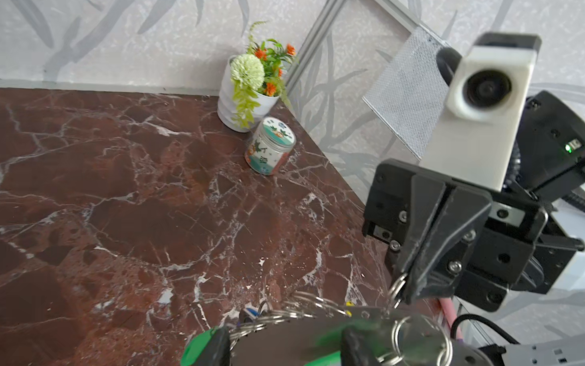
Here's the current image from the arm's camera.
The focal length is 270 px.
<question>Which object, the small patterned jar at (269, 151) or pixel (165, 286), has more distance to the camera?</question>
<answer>small patterned jar at (269, 151)</answer>
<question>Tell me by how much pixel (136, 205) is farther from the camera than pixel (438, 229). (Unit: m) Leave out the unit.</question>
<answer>0.246</answer>
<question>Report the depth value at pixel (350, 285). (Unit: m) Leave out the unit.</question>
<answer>0.536</answer>
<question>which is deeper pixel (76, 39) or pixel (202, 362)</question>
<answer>pixel (76, 39)</answer>
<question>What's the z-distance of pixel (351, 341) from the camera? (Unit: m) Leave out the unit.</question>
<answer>0.084</answer>
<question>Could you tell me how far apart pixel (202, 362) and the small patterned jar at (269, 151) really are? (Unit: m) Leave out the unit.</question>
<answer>0.491</answer>
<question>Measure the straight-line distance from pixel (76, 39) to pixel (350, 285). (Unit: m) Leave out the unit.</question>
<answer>0.635</answer>
